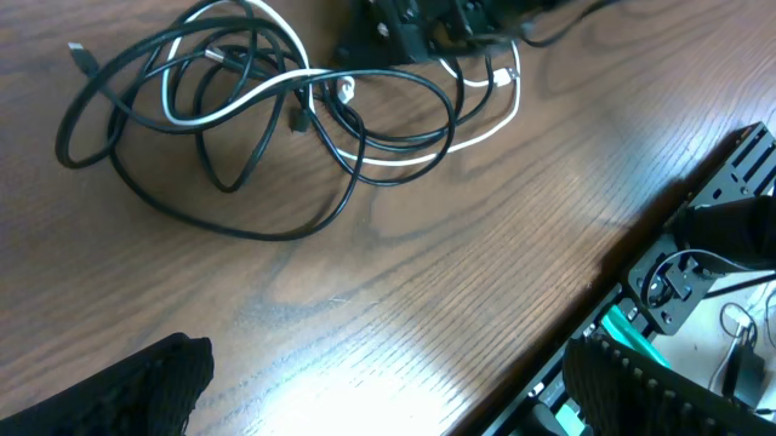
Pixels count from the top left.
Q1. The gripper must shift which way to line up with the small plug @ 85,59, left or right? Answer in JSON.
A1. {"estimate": "left"}

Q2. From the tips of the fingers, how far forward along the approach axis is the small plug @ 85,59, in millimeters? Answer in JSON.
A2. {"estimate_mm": 224}

